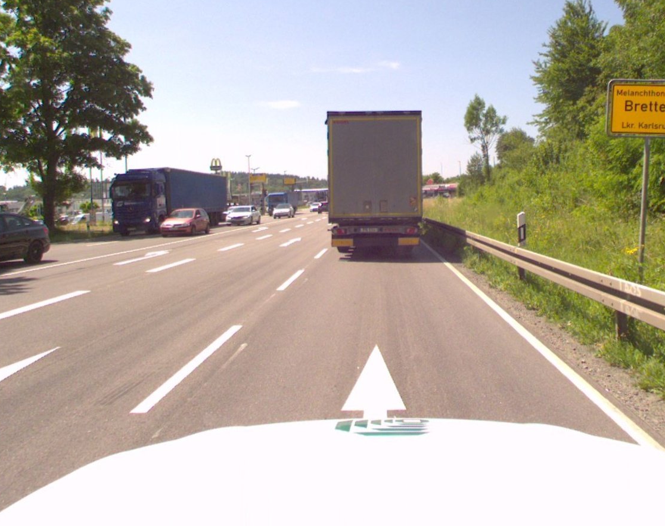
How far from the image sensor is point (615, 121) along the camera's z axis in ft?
21.9

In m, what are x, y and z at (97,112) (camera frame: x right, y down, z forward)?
(-14.44, -9.30, 36.31)

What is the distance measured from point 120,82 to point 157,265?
77.5ft

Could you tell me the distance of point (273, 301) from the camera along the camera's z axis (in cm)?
931

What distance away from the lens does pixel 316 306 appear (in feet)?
28.6

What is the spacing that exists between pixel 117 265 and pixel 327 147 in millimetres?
6324

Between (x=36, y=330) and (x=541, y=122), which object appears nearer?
(x=36, y=330)

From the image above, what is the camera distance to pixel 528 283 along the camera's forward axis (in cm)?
930

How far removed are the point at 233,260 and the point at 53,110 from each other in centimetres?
2847

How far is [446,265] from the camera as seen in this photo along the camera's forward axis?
45.7 feet

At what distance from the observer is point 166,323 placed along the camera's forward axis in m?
7.88

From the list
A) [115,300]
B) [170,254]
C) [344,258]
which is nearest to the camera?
[115,300]

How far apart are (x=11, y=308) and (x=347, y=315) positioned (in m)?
5.46

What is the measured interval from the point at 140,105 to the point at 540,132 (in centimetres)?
2904

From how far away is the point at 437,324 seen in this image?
7179mm

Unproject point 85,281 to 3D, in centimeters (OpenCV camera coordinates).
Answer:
(-511, 33, 1264)

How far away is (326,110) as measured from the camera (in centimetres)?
1485

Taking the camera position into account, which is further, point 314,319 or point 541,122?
point 541,122

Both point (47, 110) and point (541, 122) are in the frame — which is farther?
point (541, 122)

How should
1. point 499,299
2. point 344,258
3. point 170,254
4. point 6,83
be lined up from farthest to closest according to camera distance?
point 6,83 > point 170,254 > point 344,258 > point 499,299

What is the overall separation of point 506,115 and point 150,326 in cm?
4318

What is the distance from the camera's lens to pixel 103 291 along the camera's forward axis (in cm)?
1117

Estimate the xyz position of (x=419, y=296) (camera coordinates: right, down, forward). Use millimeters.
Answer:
(1450, 521, 9373)
